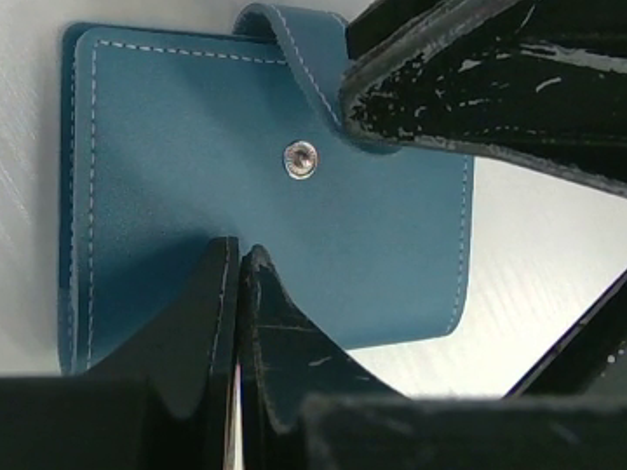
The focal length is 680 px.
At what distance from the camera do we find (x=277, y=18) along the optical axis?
14.5 centimetres

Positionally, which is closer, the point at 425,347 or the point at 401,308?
the point at 401,308

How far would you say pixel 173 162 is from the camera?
142 millimetres

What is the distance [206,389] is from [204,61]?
0.087 m

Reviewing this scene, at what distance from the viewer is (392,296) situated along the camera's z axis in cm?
17.8

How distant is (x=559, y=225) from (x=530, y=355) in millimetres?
44

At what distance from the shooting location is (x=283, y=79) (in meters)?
0.152

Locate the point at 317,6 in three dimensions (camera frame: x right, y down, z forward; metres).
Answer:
(0.001, -0.060, 0.174)

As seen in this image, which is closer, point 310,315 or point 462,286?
point 310,315

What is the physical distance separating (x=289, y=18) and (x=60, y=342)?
86mm

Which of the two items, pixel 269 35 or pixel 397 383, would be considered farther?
pixel 397 383

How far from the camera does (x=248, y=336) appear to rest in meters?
0.095

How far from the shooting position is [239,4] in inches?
6.35

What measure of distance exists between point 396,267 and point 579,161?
67mm

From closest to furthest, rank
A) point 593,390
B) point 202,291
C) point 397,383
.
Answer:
1. point 202,291
2. point 397,383
3. point 593,390

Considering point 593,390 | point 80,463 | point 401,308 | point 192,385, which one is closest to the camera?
point 80,463

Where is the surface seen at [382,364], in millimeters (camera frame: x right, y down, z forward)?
(19, 37, 201)

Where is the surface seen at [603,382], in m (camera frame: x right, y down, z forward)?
(0.100, 0.051, 0.256)

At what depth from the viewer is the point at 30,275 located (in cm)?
14.3

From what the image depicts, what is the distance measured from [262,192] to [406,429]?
0.122 metres

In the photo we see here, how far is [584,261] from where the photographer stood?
24.6 centimetres

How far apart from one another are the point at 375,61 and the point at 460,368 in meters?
0.128

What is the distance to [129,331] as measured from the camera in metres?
0.141
